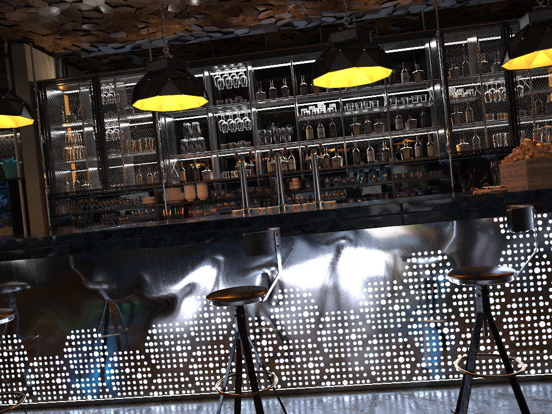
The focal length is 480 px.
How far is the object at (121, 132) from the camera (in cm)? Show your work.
Opposite edges: (119, 122), (122, 139)
Physical span ≈ 23.2 cm
Span in the image = √((122 - 119)² + (139 - 122)²) = 17 px
Depth = focal length × physical span / span in the image = 480 × 23.2 / 17 = 655.1 cm
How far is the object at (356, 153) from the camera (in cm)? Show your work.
Opposite edges: (355, 142), (357, 164)
Physical span ≈ 28.6 cm
Span in the image = √((357 - 355)² + (164 - 142)²) = 22 px
Depth = focal length × physical span / span in the image = 480 × 28.6 / 22 = 624.0 cm
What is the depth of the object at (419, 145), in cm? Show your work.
Opposite edges: (417, 135), (419, 157)
Physical span ≈ 28.1 cm
Span in the image = √((419 - 417)² + (157 - 135)²) = 22 px
Depth = focal length × physical span / span in the image = 480 × 28.1 / 22 = 613.1 cm
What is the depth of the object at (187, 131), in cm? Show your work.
Opposite edges: (186, 122), (188, 139)
Physical span ≈ 22.3 cm
Span in the image = √((188 - 186)² + (139 - 122)²) = 17 px
Depth = focal length × physical span / span in the image = 480 × 22.3 / 17 = 629.6 cm
